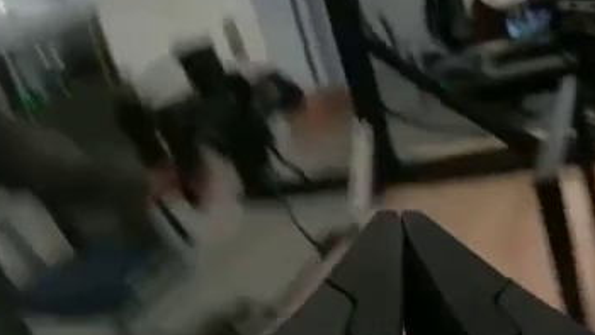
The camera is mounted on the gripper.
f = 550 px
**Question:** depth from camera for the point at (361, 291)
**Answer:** 0.072 metres

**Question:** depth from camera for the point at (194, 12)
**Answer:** 5.239 metres

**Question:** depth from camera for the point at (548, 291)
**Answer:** 0.448 metres

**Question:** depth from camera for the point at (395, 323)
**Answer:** 0.063 metres

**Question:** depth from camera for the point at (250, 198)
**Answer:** 0.972 metres

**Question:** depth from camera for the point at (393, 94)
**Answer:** 0.802 metres

